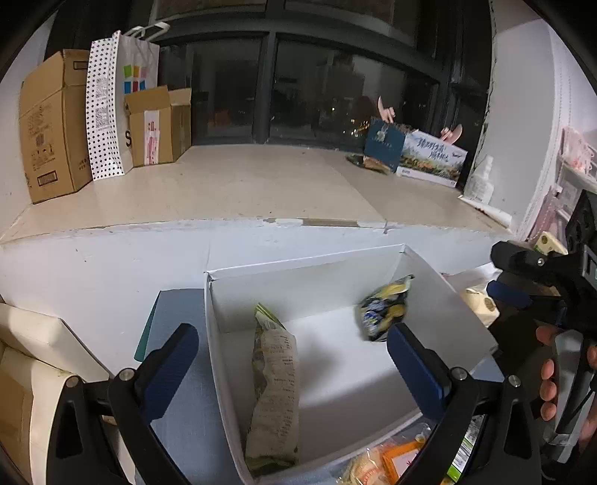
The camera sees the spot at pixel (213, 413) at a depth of 0.209 metres.
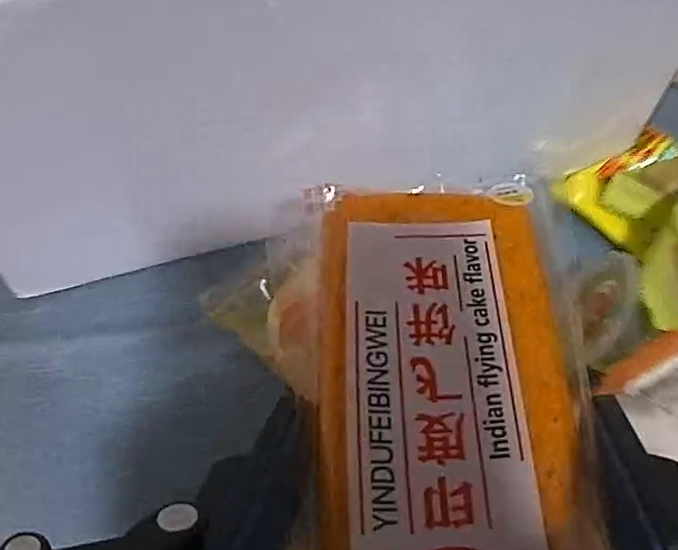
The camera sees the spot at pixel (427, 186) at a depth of 0.227 metres.
